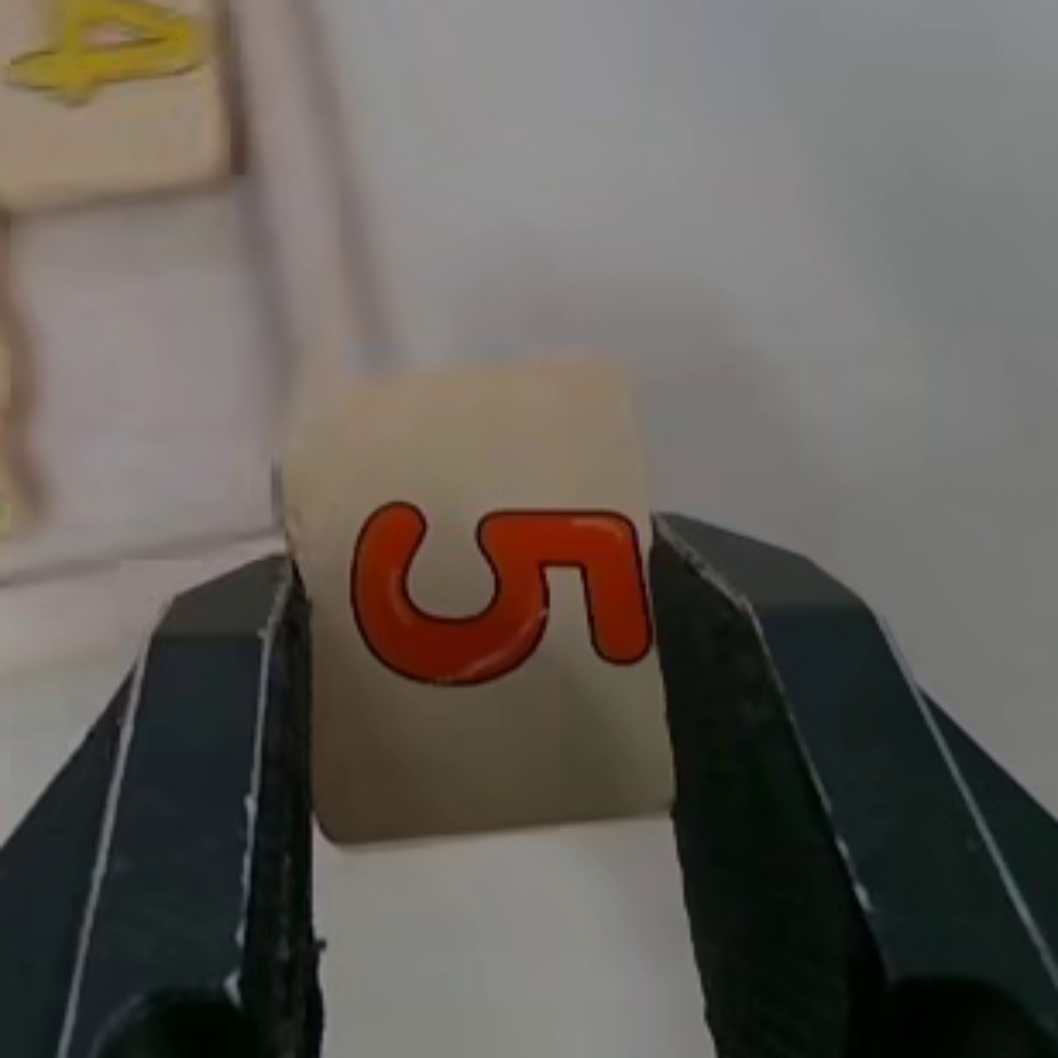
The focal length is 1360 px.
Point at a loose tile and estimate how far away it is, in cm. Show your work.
Location: (479, 589)
Opposite edges: (456, 364), (500, 829)
Size in pixels = √((500 − 456)² + (829 − 364)²) = 467 px
True size ≈ 3.5 cm
Distance from the camera = focal length × true size / size in pixels = 1360 × 3.5 / 467 = 10.2 cm
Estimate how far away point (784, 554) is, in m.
0.092
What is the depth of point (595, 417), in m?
0.103
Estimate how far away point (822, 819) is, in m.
0.065
